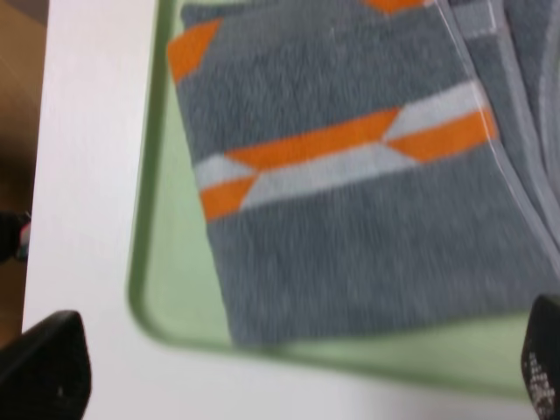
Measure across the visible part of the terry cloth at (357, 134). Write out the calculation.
True size ≈ 15.6 cm
Endpoints: (333, 26), (400, 329)
Size in pixels = √((400 - 333)² + (329 - 26)²) = 310 px
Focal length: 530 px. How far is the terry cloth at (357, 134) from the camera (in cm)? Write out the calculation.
Depth = focal length · true size / size in pixels = 530 · 15.6 / 310 = 26.7 cm
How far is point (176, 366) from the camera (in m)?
0.286
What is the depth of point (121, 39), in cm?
33.0
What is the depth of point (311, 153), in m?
0.273
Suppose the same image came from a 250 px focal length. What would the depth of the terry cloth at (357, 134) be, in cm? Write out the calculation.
Depth = focal length · true size / size in pixels = 250 · 15.6 / 310 = 12.6 cm
